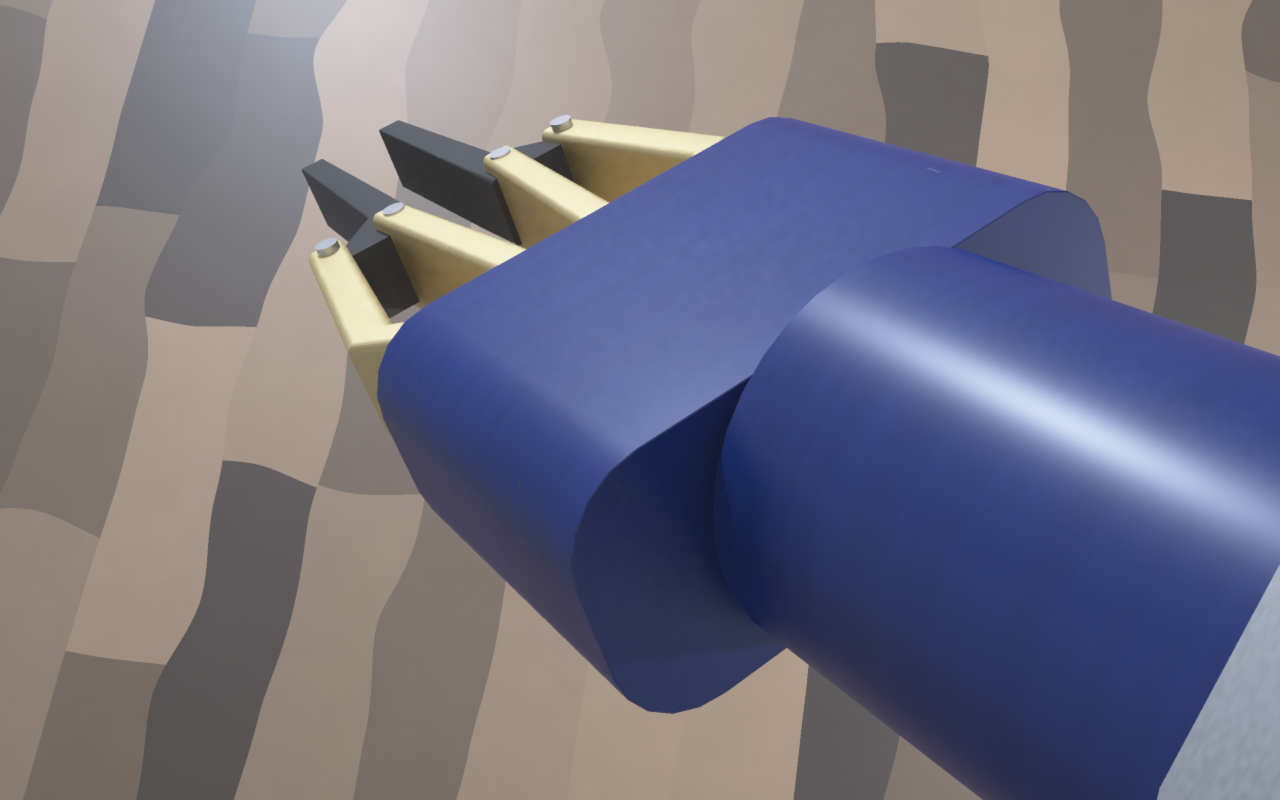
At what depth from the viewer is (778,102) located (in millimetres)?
742

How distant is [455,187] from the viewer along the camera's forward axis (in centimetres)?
29.1

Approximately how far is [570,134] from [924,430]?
155mm

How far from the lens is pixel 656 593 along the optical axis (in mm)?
163

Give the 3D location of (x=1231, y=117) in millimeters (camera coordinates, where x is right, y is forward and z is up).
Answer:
(327, 742, 156)

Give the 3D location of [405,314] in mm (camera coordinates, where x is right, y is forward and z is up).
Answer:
(-123, 704, 45)

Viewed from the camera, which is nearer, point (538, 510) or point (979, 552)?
point (979, 552)

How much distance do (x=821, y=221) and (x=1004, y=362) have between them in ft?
0.187

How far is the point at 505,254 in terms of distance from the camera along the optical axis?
0.232m

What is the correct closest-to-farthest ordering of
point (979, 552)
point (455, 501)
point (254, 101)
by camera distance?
point (979, 552) → point (455, 501) → point (254, 101)

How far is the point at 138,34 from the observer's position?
750 millimetres

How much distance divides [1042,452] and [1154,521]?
0.014 meters

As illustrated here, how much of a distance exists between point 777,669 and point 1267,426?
0.553m

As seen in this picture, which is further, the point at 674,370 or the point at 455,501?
the point at 455,501

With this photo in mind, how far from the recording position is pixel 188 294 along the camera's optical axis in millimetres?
706

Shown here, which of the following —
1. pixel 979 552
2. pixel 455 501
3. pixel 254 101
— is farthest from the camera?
pixel 254 101

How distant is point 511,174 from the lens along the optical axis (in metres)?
0.262

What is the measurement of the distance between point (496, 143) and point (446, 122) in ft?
0.100

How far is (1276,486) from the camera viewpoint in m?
0.110

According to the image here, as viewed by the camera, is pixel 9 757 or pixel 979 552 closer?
pixel 979 552

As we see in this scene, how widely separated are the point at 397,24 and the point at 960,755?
689mm

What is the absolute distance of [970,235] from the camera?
6.74 inches

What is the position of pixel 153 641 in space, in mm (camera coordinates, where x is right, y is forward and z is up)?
(-237, 654, -118)
